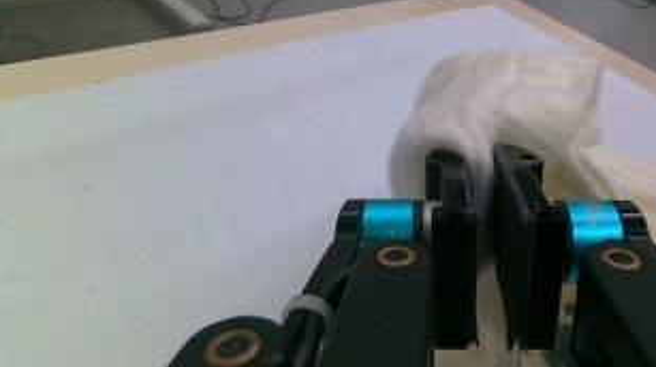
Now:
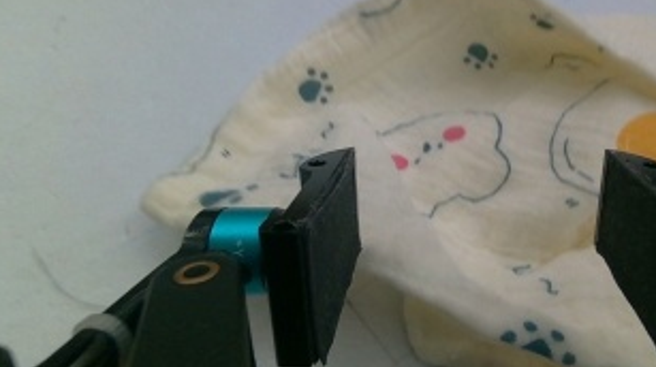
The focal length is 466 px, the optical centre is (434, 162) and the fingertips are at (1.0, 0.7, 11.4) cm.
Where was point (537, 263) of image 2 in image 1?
out of view
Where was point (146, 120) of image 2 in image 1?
[154, 286]
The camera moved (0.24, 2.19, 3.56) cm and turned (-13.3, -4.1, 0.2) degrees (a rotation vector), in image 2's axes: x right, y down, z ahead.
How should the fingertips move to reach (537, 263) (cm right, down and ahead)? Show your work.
In image 1: out of view, so can't triangulate
Depth ~ 13.9 cm
Right of the camera = (x - centre x) * depth / focal length = (537 - 434) * 13.9 / 466 = 3.1 cm
Down from the camera = (y - centre y) * depth / focal length = (263 - 162) * 13.9 / 466 = 3.0 cm
Offset = (right, down, depth) - fingertips = (3.1, 3.0, 13.9) - (1.0, 0.7, 11.4) = (2.1, 2.3, 2.5) cm
Would the fingertips close on that exact spot? no
